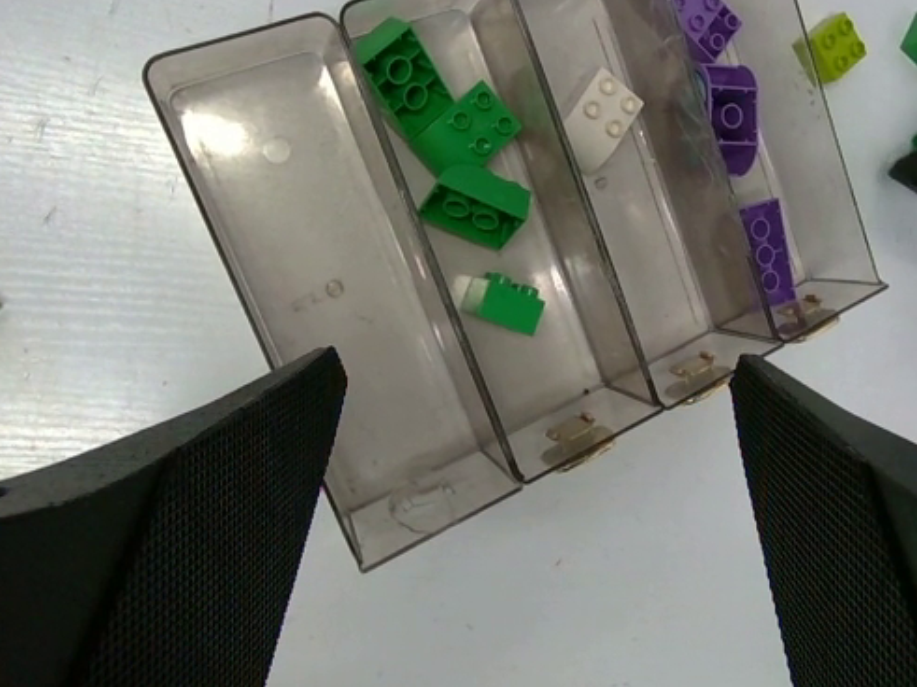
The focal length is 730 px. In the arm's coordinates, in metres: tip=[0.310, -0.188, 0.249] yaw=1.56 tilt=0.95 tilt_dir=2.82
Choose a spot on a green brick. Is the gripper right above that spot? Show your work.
Green brick: pixel (497, 299)
Spot straight below the gripper: (369, 314)
Gap right in the picture ≈ 0.057 m
Gap up in the picture ≈ 0.008 m
Picture right, in the arm's axes = (cos(yaw), sin(yaw)) = (cos(1.56), sin(1.56)) = (0.011, 1.000)
Picture up, in the arm's axes = (-sin(yaw), cos(yaw)) = (-1.000, 0.011)
Move = gap right × picture right + gap up × picture up = 0.057 × (0.011, 1.000) + 0.008 × (-1.000, 0.011) = (-0.007, 0.057) m
New position = tip + move = (0.310, -0.188) + (-0.007, 0.057) = (0.303, -0.131) m
Length of the move = √((-0.007)² + 0.057²) = 0.057 m
Lined up (within 0.02 m)? 0.057 ≥ 0.02, so no
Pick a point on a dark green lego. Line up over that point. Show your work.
Dark green lego: pixel (477, 206)
Spot straight below the gripper: (369, 314)
Gap right in the picture ≈ 0.047 m
Gap up in the picture ≈ 0.054 m
Picture right, in the arm's axes = (cos(yaw), sin(yaw)) = (cos(1.56), sin(1.56)) = (0.011, 1.000)
Picture up, in the arm's axes = (-sin(yaw), cos(yaw)) = (-1.000, 0.011)
Move = gap right × picture right + gap up × picture up = 0.047 × (0.011, 1.000) + 0.054 × (-1.000, 0.011) = (-0.053, 0.048) m
New position = tip + move = (0.310, -0.188) + (-0.053, 0.048) = (0.257, -0.140) m
Length of the move = √((-0.053)² + 0.048²) = 0.072 m
Already lined up (within 0.02 m)? 0.072 ≥ 0.02, so no
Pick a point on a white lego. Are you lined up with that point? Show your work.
White lego: pixel (600, 118)
Spot straight below the gripper: (369, 314)
Gap right in the picture ≈ 0.116 m
Gap up in the picture ≈ 0.104 m
Picture right, in the arm's axes = (cos(yaw), sin(yaw)) = (cos(1.56), sin(1.56)) = (0.011, 1.000)
Picture up, in the arm's axes = (-sin(yaw), cos(yaw)) = (-1.000, 0.011)
Move = gap right × picture right + gap up × picture up = 0.116 × (0.011, 1.000) + 0.104 × (-1.000, 0.011) = (-0.103, 0.117) m
New position = tip + move = (0.310, -0.188) + (-0.103, 0.117) = (0.207, -0.071) m
Length of the move = √((-0.103)² + 0.117²) = 0.156 m
Lined up (within 0.02 m)? 0.156 ≥ 0.02, so no
